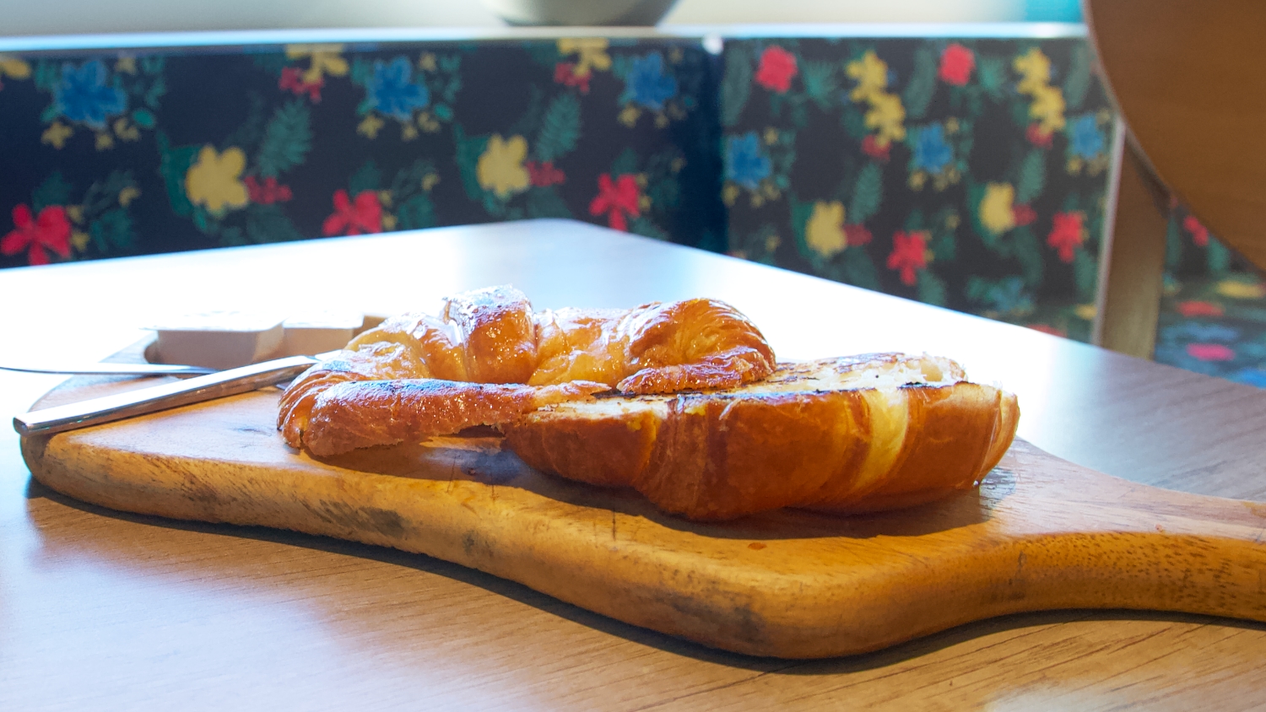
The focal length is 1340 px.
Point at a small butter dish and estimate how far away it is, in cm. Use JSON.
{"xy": [219, 338], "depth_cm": 43.1}
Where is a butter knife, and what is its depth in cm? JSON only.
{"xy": [162, 397], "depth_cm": 38.8}
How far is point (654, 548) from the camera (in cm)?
30.4
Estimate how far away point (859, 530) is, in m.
0.312
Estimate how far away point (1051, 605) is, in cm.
30.9
